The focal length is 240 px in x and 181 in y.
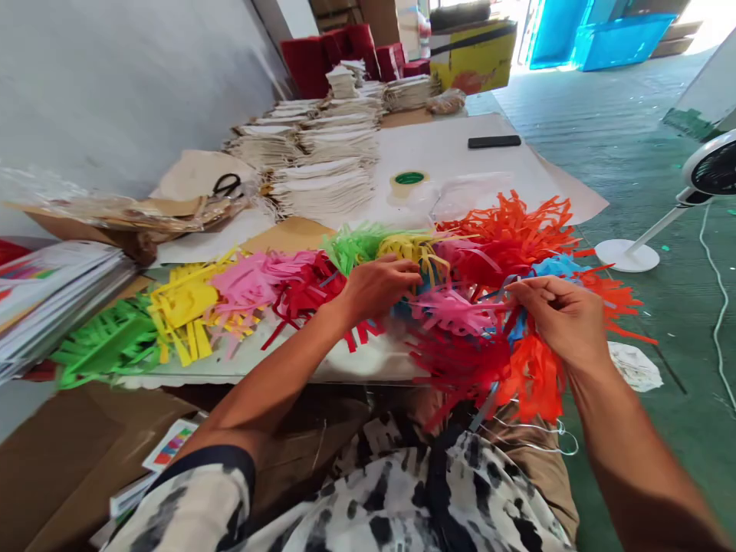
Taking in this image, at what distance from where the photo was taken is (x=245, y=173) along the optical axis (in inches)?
31.20

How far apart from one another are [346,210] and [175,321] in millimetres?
472

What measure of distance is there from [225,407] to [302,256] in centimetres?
33.6

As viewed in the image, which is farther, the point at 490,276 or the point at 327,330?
the point at 490,276

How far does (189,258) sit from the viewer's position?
0.678 meters

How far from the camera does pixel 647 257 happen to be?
1.119m

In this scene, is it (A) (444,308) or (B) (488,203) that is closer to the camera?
(A) (444,308)

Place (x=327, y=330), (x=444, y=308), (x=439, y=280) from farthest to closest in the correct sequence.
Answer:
(x=439, y=280) > (x=444, y=308) > (x=327, y=330)

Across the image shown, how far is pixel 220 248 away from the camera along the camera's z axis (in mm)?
669

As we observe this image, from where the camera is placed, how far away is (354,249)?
17.34 inches

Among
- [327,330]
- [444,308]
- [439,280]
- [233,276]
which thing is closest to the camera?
[327,330]

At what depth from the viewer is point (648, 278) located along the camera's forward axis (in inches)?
43.81

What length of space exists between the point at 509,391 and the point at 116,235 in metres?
0.981

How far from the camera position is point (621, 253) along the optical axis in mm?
1127

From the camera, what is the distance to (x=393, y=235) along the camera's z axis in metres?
0.399

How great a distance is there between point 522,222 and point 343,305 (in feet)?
1.413

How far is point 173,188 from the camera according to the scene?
2.885 ft

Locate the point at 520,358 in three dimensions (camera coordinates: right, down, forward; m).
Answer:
(0.201, 0.145, 0.289)

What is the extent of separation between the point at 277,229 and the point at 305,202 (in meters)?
0.138

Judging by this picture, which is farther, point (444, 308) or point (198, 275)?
point (198, 275)

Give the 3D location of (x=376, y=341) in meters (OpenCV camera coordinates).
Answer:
(0.015, 0.144, 0.399)

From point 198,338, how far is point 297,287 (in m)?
0.236

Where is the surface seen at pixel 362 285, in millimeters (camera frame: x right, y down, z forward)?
(-6, 17, 322)
